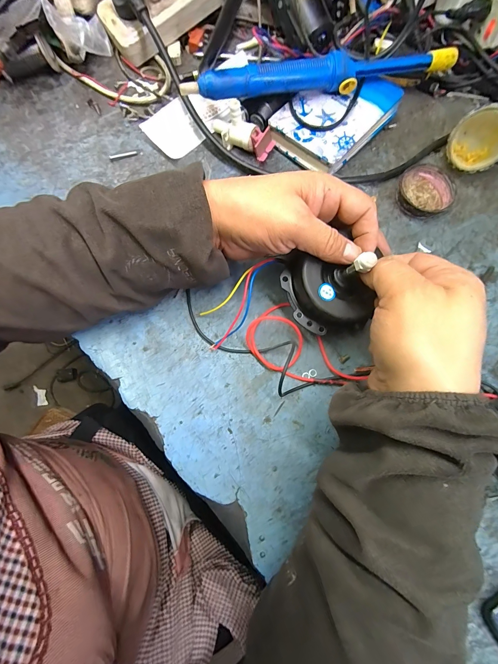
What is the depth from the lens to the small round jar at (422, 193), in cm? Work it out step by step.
Opposite edges: (397, 191), (454, 191)
Real size across the view ~ 6.7 cm
Apparent size = 454 - 397 = 57 px
Focal length ~ 290 px
Distance = focal length * real size / apparent size = 290 * 6.7 / 57 = 34.1 cm
